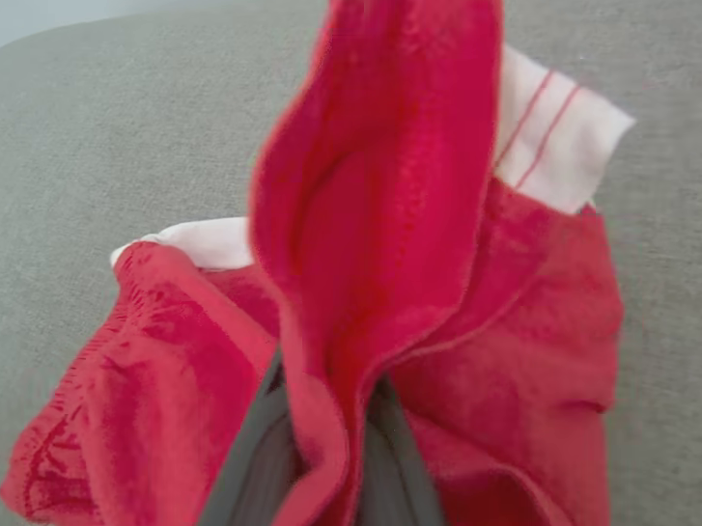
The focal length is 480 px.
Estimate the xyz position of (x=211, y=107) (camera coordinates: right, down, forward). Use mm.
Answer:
(-74, -83, 249)

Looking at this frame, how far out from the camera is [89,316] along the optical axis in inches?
8.51

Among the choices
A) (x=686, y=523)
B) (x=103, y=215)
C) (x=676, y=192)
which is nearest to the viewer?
(x=686, y=523)

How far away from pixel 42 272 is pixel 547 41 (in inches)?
10.47

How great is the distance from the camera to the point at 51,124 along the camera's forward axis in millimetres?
313

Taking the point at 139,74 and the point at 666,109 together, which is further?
the point at 139,74

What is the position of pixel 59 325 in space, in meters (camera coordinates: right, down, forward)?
(-0.139, 0.030, 0.222)

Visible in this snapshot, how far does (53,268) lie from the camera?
0.241 metres

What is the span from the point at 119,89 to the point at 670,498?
33.5cm

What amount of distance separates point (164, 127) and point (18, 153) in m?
0.137

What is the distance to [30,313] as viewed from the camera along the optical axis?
23.5cm

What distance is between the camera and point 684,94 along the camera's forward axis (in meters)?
0.163

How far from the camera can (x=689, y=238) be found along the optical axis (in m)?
0.142

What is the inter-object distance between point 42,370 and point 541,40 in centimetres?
26.4

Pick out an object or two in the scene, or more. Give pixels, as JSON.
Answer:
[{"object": "red cloth", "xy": [381, 223]}]

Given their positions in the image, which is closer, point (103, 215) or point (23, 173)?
point (103, 215)

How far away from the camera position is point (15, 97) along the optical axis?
36.1 cm

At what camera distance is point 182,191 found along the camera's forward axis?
226 millimetres
